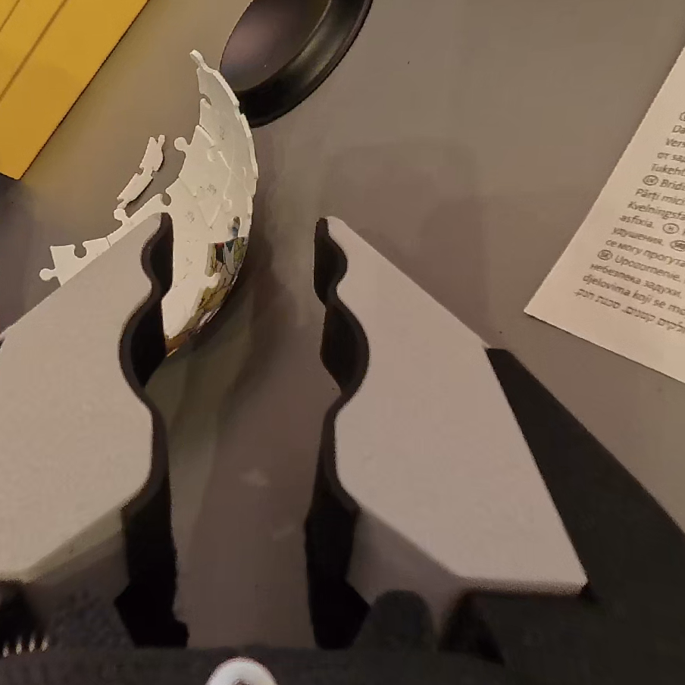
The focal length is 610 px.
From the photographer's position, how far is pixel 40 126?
17.96 inches

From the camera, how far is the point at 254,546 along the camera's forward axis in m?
0.180

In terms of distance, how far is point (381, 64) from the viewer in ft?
0.724

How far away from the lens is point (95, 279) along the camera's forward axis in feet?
0.330

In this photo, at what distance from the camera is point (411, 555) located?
70 millimetres

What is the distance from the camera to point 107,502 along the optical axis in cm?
6.8

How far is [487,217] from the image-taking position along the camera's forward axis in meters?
0.170
